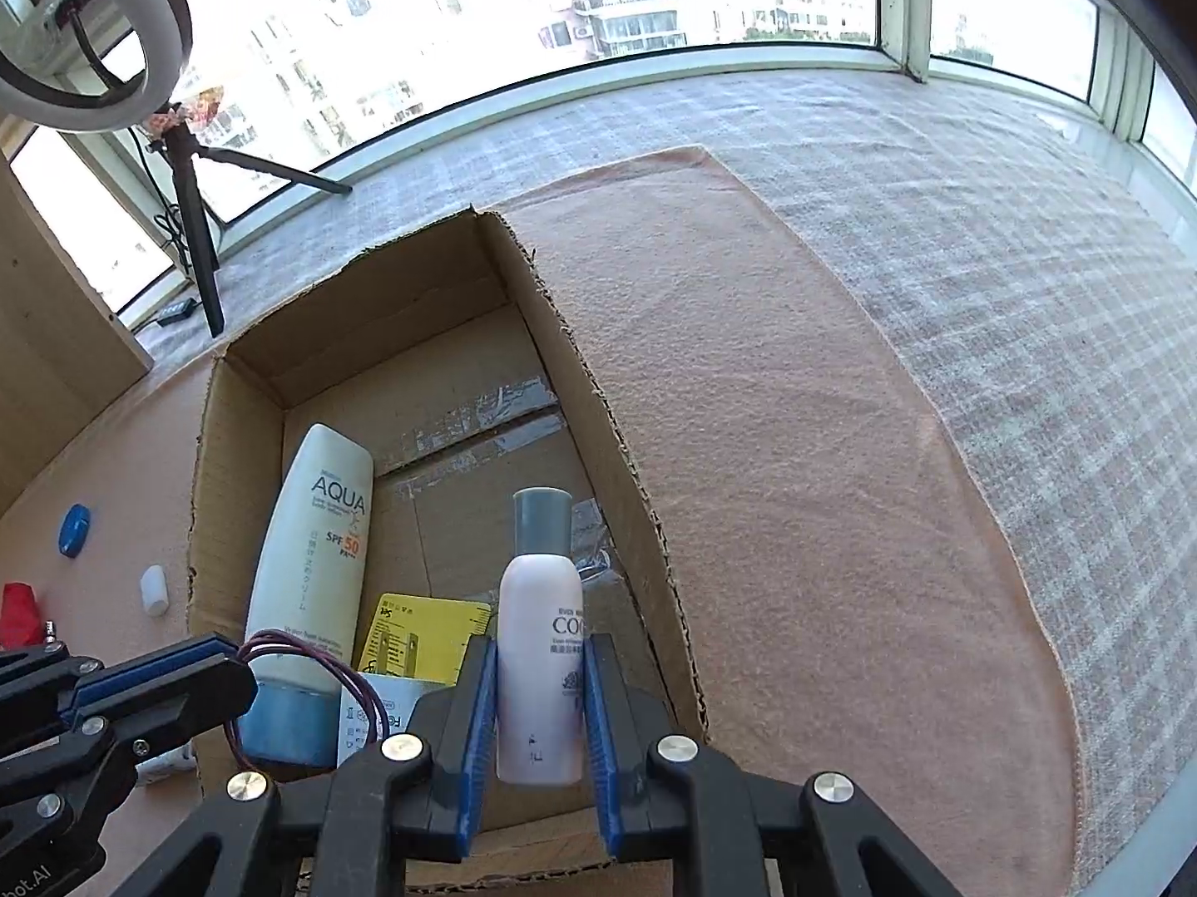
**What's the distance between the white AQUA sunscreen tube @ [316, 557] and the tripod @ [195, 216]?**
354 mm.

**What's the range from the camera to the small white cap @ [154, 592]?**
252 mm.

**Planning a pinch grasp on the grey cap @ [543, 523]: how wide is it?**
14 mm.

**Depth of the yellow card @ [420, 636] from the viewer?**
194 mm.

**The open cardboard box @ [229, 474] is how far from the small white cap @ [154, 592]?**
117 mm.

